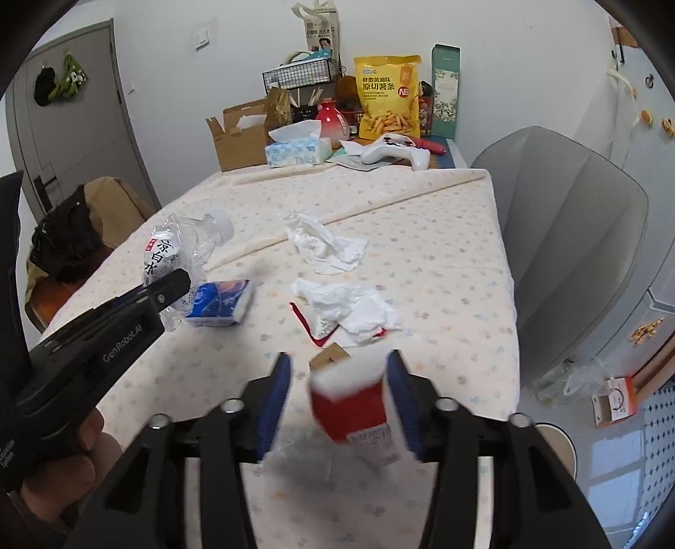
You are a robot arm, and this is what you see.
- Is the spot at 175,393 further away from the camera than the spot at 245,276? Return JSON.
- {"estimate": false}
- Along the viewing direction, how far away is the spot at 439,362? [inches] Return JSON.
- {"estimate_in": 8.0}
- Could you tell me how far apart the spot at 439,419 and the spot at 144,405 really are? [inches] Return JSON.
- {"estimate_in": 10.4}
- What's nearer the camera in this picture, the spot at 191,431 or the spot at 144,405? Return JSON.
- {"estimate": "spot at 191,431"}
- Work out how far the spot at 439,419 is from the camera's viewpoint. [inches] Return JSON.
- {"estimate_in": 2.8}
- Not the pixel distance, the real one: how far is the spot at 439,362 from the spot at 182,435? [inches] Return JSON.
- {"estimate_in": 7.7}
